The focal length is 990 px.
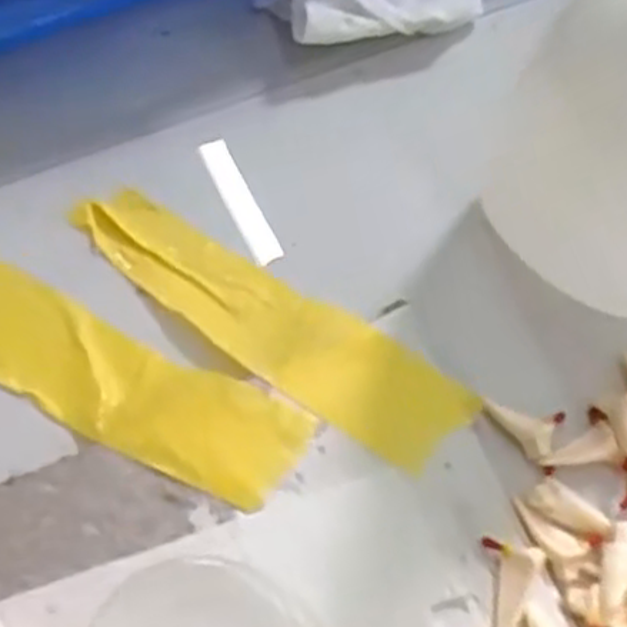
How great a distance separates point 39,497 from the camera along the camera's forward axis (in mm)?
170

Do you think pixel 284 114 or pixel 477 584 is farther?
pixel 284 114

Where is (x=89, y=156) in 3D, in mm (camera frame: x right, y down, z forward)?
(-45, -32, 201)

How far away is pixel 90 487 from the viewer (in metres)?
0.17

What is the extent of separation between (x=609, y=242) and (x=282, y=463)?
70 mm

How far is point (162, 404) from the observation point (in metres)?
0.18

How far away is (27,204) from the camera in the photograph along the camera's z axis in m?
0.20

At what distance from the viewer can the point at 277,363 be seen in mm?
178

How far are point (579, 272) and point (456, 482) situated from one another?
45 mm

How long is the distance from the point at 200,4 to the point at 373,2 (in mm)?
38

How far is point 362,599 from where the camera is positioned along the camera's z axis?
159 mm

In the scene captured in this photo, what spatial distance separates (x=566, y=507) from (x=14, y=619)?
92mm

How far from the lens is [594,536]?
16.9cm

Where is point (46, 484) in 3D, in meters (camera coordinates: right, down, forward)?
(-0.045, 0.029, 0.171)

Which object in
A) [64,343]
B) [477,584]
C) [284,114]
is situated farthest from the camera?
[284,114]

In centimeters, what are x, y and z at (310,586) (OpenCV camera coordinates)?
(0.0, 4.4, 15.9)

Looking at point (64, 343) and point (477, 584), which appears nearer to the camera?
point (477, 584)

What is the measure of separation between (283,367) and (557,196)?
0.06 meters

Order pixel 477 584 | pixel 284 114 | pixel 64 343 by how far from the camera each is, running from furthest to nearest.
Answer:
1. pixel 284 114
2. pixel 64 343
3. pixel 477 584

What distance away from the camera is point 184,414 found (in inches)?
6.89

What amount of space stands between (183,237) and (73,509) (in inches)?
2.20

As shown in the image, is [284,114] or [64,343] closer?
[64,343]

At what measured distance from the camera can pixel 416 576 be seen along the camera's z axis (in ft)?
0.53
